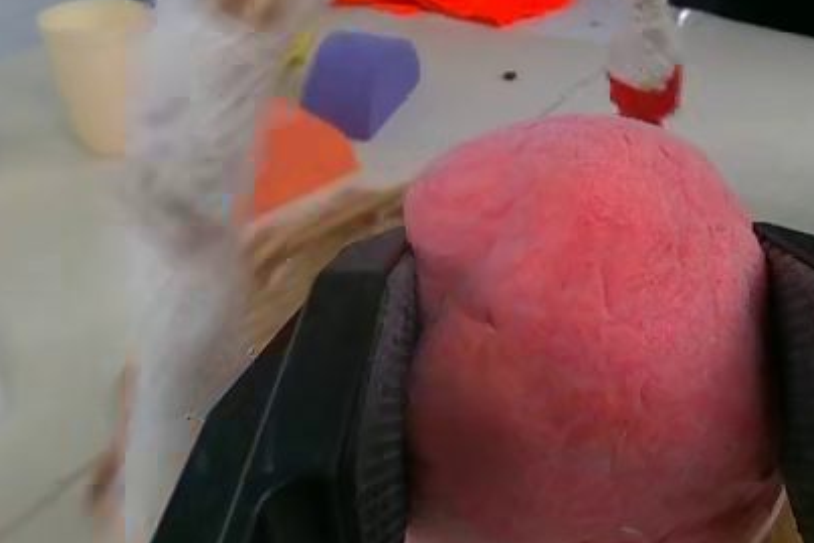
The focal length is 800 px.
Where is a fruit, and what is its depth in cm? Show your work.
Location: (582, 366)
Edge pixels: (413, 374), (764, 374)
Span in the image = 764 − 413 = 351 px
Physical span ≈ 3.7 cm
Distance = focal length × physical span / span in the image = 800 × 3.7 / 351 = 8.4 cm
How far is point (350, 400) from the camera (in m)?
0.07
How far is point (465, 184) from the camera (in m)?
0.09
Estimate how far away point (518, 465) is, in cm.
7.8
